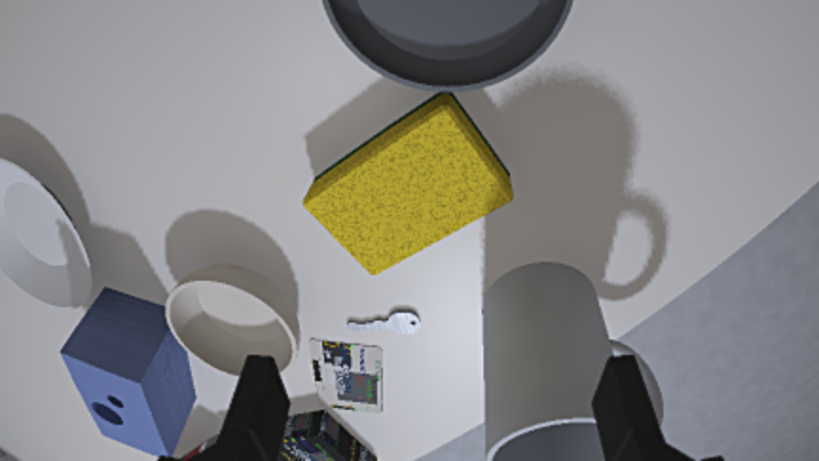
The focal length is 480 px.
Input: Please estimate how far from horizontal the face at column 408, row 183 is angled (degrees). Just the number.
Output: 0
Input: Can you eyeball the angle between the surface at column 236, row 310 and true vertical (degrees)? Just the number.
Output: 90
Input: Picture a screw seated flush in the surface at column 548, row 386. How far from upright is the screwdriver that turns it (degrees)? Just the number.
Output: 90
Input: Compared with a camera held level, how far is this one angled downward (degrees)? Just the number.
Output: 55
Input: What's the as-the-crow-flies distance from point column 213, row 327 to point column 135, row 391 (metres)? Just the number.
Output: 0.08
